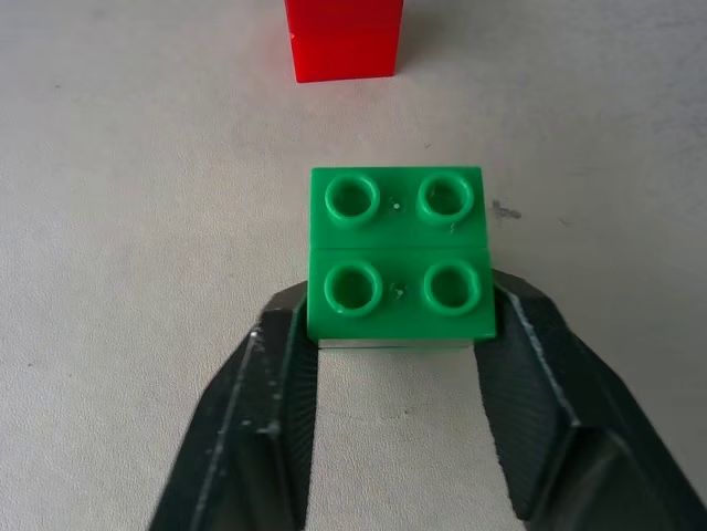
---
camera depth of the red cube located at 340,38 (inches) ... 5
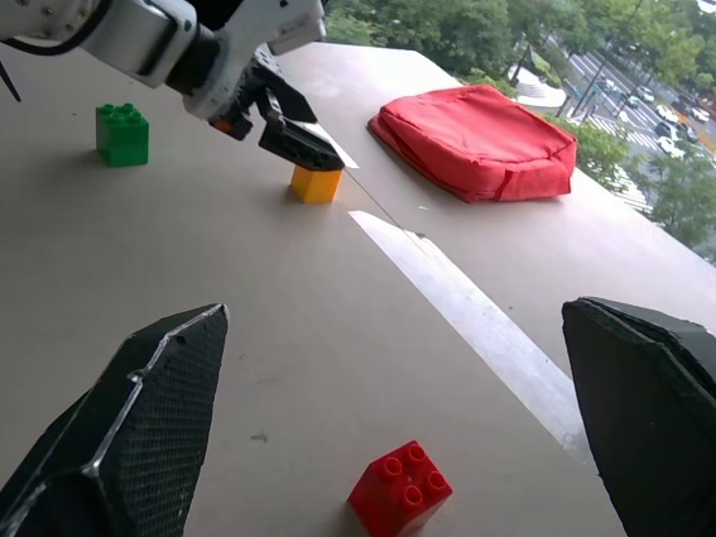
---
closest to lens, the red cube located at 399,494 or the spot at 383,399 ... red cube located at 399,494
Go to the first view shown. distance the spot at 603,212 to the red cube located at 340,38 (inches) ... 4
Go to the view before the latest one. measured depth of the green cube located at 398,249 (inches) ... 3
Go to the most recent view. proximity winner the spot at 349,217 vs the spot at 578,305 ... spot at 578,305
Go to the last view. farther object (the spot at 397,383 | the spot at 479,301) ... spot at 479,301
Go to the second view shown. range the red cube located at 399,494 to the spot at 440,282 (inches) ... 8
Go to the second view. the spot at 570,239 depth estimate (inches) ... 20
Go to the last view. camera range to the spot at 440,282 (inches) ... 16
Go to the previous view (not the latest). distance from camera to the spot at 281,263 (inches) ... 5
